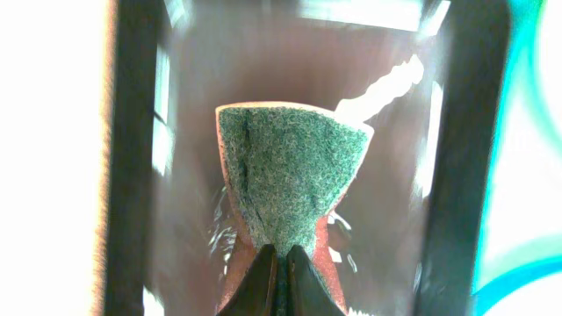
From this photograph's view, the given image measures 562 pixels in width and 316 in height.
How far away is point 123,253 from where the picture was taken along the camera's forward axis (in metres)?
0.160

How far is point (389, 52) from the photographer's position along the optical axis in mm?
175

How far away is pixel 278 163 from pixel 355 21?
0.129 meters

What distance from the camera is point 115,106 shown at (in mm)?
146

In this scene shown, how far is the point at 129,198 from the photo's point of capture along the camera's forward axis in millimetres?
163

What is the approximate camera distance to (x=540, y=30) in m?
0.164

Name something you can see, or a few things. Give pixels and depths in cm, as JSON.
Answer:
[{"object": "green-faced sponge", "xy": [290, 171], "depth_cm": 9.0}]

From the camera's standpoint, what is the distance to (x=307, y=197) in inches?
3.59

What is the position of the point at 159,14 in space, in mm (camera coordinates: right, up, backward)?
(-75, 88, -172)

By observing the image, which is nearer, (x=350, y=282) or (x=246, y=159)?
(x=246, y=159)

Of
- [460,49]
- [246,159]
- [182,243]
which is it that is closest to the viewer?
[246,159]

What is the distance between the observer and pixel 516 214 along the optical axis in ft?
0.574

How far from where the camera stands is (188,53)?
0.597 ft

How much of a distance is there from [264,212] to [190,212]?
11.2 centimetres

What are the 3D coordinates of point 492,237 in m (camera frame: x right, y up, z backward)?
(0.132, -0.049, -0.177)

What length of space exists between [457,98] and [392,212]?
78mm

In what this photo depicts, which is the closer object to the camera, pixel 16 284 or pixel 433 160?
pixel 433 160
